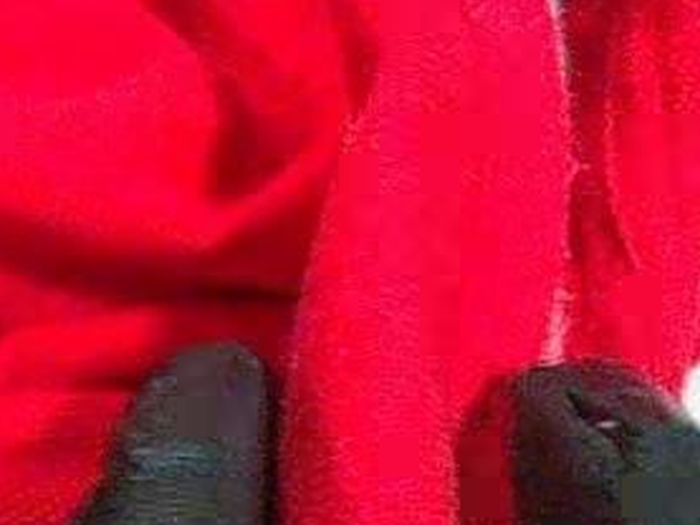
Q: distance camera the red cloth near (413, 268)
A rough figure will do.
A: Close to 9 cm.
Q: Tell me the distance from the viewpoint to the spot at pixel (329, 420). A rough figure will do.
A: Estimated at 8 cm.
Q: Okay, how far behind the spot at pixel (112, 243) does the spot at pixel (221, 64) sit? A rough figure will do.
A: 3 cm farther.
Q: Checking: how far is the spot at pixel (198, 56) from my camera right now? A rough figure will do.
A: 13 cm, roughly.
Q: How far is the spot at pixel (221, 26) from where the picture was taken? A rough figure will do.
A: 14 cm, roughly.
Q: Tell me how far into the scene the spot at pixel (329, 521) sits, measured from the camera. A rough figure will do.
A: About 8 cm from the camera.
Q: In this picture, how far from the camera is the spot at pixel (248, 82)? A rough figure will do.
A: Approximately 13 cm.
